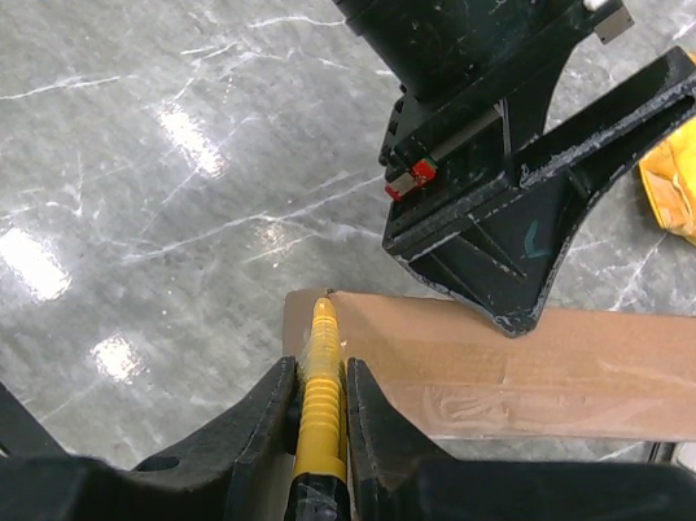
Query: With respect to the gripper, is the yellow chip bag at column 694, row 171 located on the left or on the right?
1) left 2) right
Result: 2
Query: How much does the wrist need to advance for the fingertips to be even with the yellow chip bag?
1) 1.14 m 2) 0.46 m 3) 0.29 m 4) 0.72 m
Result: 3
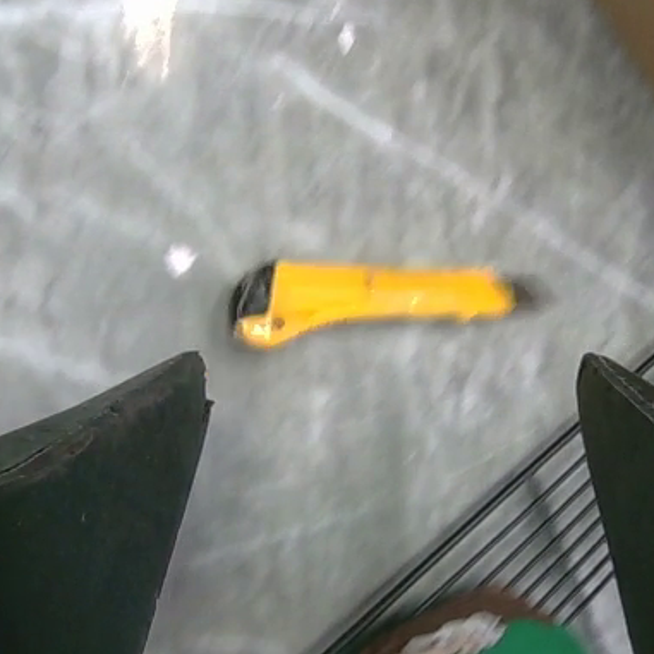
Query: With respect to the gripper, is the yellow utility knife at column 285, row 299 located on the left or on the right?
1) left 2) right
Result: 1
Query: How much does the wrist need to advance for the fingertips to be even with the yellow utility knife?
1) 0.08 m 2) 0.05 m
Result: 1
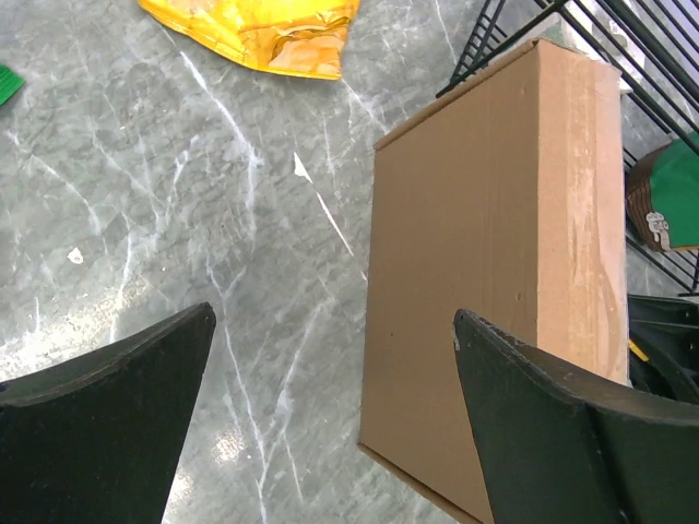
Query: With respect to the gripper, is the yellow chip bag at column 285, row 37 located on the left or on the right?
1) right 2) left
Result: 2
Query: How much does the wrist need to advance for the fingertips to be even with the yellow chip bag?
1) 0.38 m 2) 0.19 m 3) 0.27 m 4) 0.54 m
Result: 3
